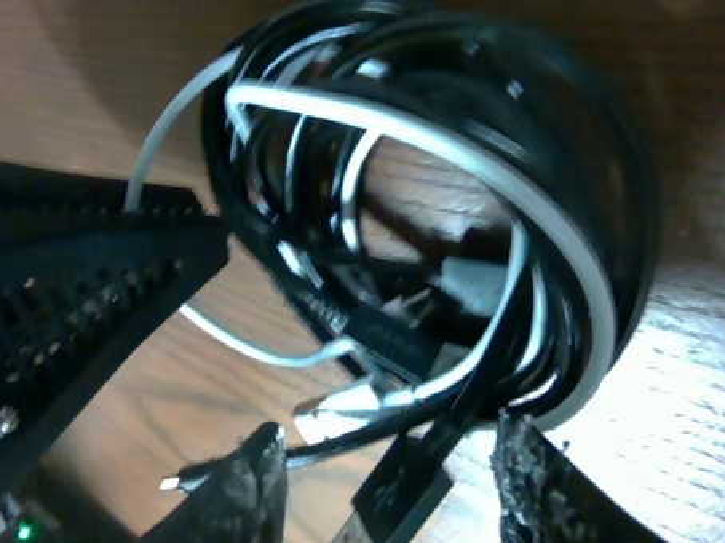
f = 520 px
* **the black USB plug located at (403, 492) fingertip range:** 0.4 in
